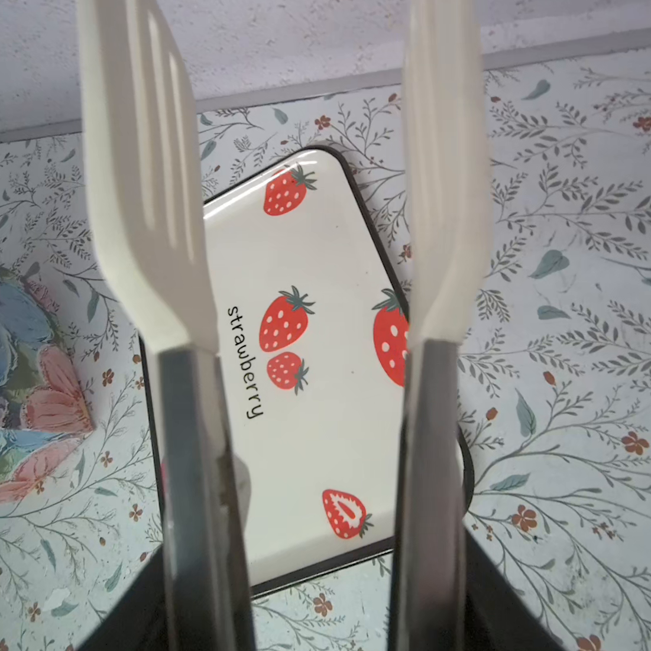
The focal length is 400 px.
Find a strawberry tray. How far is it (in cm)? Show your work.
Position in the image: (310, 304)
Opposite edges: (292, 154), (341, 566)
Span in pixels = sqrt((341 - 292)^2 + (566 - 154)^2) = 415 px
Physical span: about 36.3 cm
Depth = focal length * physical span / span in pixels = 400 * 36.3 / 415 = 35.0 cm
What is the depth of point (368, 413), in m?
0.334
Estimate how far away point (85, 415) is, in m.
0.421
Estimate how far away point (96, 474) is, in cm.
40.3
